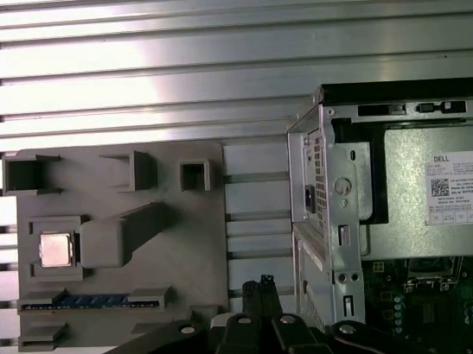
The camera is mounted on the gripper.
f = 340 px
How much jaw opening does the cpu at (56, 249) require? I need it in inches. 1.3 inches, roughly.
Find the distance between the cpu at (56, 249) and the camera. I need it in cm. I'd estimate 34.1 centimeters.
